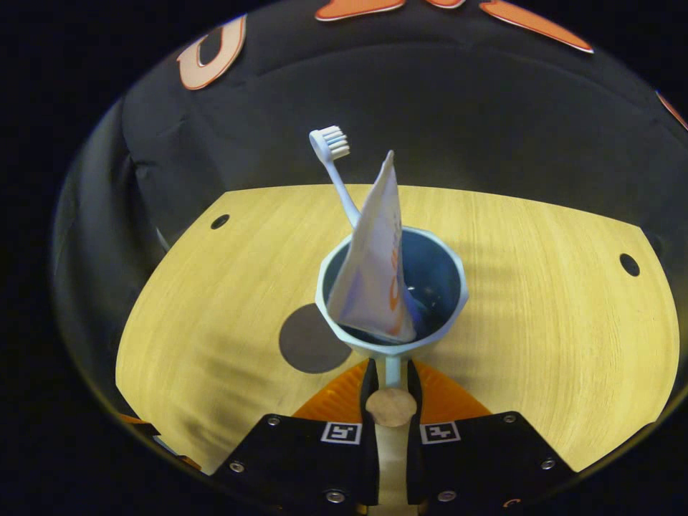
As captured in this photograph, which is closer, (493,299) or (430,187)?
(493,299)

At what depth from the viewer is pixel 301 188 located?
0.420 meters

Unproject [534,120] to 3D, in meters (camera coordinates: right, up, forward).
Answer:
(0.238, 0.219, 0.169)

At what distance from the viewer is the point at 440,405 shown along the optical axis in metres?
0.072

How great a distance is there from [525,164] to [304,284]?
37.2cm

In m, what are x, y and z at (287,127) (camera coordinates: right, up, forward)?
(-0.111, 0.254, 0.331)

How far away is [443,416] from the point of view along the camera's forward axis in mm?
64

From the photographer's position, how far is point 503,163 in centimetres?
25.7

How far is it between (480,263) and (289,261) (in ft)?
0.768

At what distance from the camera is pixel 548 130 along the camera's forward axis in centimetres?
16.9

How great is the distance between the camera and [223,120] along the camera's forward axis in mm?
337

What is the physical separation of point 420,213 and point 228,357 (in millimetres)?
323

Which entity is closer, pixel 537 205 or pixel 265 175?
pixel 537 205

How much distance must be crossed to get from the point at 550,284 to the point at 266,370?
320mm

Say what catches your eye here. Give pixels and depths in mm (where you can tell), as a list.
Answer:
- tabletop [557,315]: 145 mm
- toothbrush [342,195]
- toothpaste [377,269]
- dark round coaster [307,347]: 212 mm

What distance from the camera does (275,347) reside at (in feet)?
0.721

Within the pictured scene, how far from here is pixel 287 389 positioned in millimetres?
185

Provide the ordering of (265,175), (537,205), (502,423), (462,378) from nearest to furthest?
(502,423) → (462,378) → (537,205) → (265,175)
